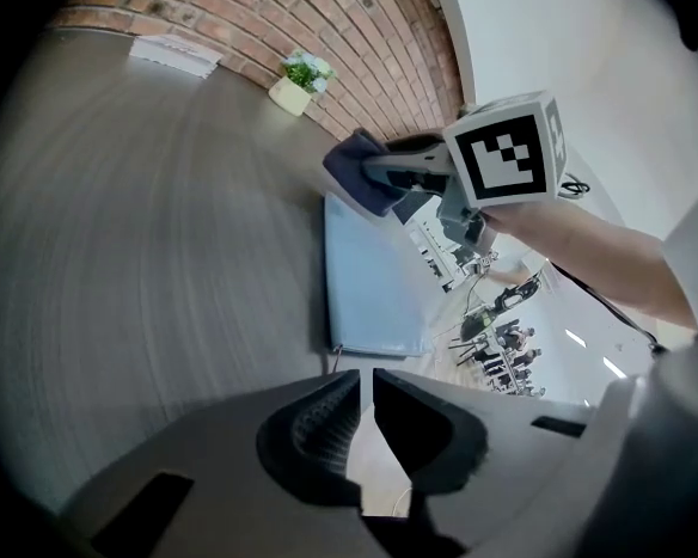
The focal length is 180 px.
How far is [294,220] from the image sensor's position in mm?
170

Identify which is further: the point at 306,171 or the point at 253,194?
the point at 306,171

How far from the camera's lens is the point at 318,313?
0.131 meters

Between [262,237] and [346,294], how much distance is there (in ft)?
0.263

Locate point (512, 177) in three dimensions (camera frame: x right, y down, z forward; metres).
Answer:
(0.105, -0.068, 0.083)

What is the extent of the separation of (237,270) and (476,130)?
17.0 centimetres

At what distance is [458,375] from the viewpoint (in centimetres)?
243.6

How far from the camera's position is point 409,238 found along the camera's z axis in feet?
1.836

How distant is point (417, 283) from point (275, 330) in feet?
1.034

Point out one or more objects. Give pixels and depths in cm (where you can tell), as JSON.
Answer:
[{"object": "cloth", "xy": [356, 169], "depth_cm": 20.9}, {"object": "small potted plant", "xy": [298, 83]}]

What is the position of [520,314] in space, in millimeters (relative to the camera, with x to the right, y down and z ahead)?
(3411, 704, 2696)

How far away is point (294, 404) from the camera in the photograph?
0.212 ft

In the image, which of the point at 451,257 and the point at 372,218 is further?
the point at 451,257

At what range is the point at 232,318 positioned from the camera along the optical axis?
3.38 inches

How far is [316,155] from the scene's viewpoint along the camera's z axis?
33.7cm

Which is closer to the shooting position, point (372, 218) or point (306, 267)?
point (306, 267)

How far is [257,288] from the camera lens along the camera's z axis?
0.106 meters

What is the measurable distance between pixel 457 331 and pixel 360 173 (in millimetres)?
3408
